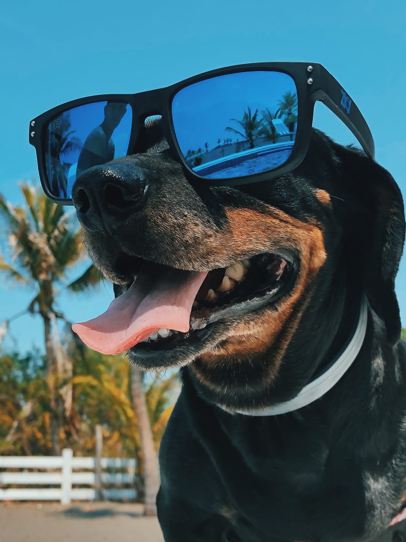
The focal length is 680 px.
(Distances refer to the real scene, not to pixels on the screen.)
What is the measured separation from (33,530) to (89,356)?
351 inches

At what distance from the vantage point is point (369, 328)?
67.9 inches

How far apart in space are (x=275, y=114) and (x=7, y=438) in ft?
67.4

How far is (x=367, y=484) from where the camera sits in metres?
1.60

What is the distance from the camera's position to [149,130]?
179 cm

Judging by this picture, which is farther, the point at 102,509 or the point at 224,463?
the point at 102,509

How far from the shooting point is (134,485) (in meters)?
18.9

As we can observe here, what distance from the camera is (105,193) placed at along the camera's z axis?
4.52 feet

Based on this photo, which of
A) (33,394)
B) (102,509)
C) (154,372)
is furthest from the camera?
(33,394)

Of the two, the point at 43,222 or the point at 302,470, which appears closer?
the point at 302,470

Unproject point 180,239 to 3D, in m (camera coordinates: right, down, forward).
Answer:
(-0.05, -0.06, 1.42)

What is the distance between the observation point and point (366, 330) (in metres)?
1.72

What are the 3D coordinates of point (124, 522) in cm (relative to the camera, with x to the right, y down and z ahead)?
(-175, 563, 1493)

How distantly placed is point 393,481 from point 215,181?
2.73ft

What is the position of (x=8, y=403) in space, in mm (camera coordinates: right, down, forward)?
(-6526, 4426, 22211)

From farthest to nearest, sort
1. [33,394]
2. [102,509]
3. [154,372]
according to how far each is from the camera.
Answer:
[33,394] > [102,509] > [154,372]

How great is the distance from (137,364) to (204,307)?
200mm

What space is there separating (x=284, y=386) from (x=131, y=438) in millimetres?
18726

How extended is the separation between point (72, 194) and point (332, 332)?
2.31ft

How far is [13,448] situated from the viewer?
21.5 meters

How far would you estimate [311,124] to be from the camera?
1.56 m

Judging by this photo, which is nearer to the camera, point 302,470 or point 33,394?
point 302,470

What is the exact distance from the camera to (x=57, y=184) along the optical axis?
77.8 inches
